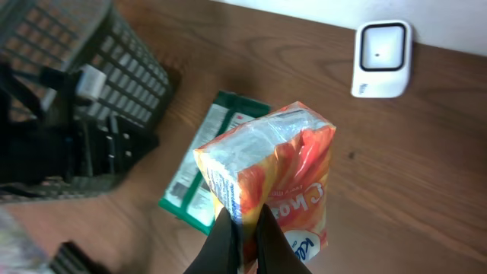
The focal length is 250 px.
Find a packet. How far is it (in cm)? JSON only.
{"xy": [262, 163], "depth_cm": 8.6}
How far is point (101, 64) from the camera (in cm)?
42.0
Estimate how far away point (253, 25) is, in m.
0.639
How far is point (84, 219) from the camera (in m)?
0.608
